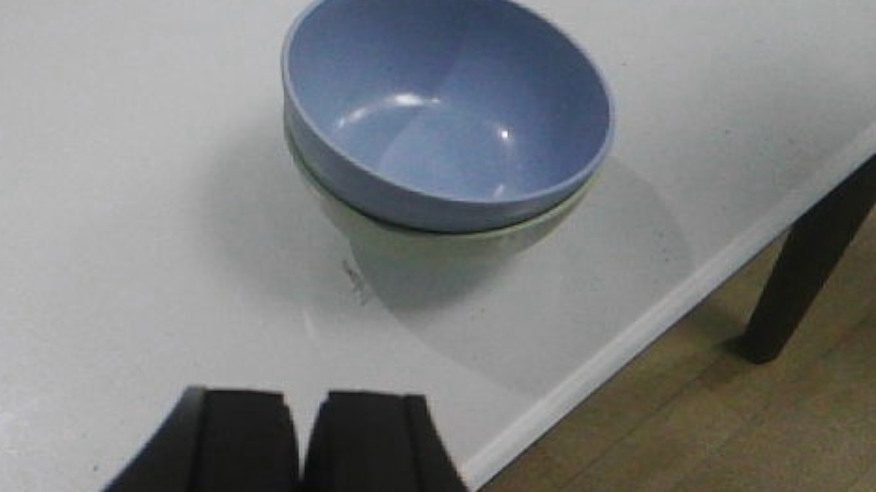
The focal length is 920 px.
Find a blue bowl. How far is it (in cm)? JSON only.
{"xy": [444, 111], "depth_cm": 42.9}
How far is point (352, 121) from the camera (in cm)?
42.0
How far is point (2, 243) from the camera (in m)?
0.416
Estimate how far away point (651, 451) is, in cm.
116.6
